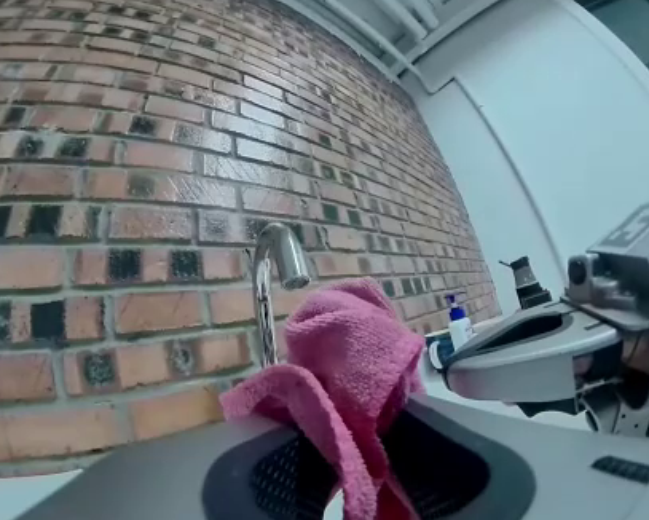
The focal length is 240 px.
**Question:** I need to know: is the crumpled pink terry cloth at [356, 356] nearer the camera than the point at [362, 204] is?
Options: Yes | No
**Answer:** Yes

**Question:** Figure out whether the point at [544, 120] or the point at [437, 428] is nearer the camera.
Options: the point at [437, 428] | the point at [544, 120]
**Answer:** the point at [437, 428]

**Question:** Guess how far the point at [404, 153] is from the lens.
Options: 655 mm | 984 mm | 436 mm
**Answer:** 984 mm

**Question:** At what distance from the camera does the point at [265, 318] appear?
Options: 149 mm | 278 mm | 80 mm | 517 mm
**Answer:** 278 mm

**Question:** Tell me the distance between the camera and the point at [321, 326].
Options: 152 mm | 63 mm | 98 mm
**Answer:** 98 mm

**Question:** depth from camera for the point at [542, 391]
Options: 135 mm | 216 mm | 53 mm | 84 mm
**Answer:** 84 mm

